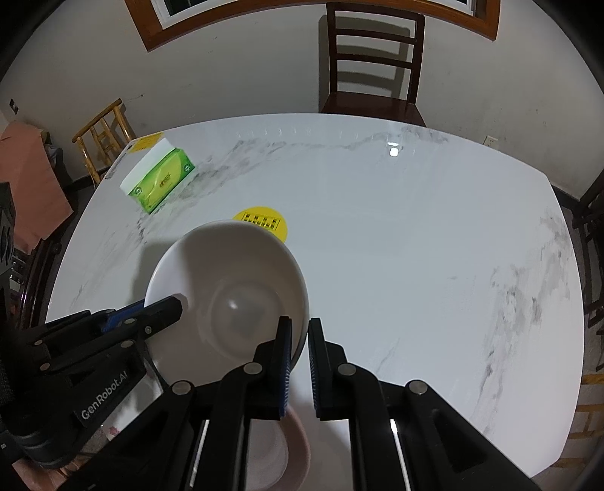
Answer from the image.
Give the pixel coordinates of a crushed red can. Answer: I don't see any crushed red can in this image.
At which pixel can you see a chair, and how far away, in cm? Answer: [374, 68], 68.6 cm
